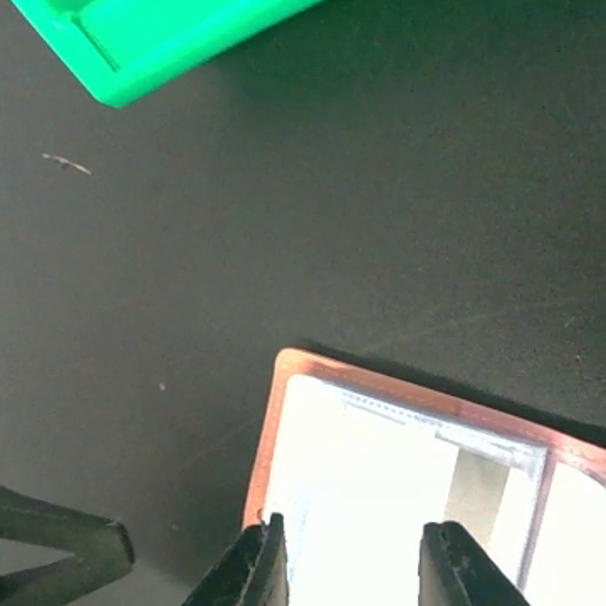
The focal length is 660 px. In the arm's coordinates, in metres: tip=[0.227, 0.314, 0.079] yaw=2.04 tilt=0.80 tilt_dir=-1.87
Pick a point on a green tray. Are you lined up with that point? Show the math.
Green tray: at (133, 4)
Where the gripper would land, going straight down: (518, 496)
Error right in the picture: about -0.096 m
Error up in the picture: about 0.132 m
Picture right, in the arm's axes = (cos(yaw), sin(yaw)) = (cos(2.04), sin(2.04)) = (-0.452, 0.892)
Picture up, in the arm's axes = (-sin(yaw), cos(yaw)) = (-0.892, -0.452)
Move = error right * picture right + error up * picture up = -0.096 * (-0.452, 0.892) + 0.132 * (-0.892, -0.452) = (-0.074, -0.145) m
New position = tip + move = (0.227, 0.314) + (-0.074, -0.145) = (0.153, 0.169) m
Distance to move = sqrt((-0.074)^2 + (-0.145)^2) = 0.163 m
Lined up (within 0.02 m)? 0.163 >= 0.02, so no
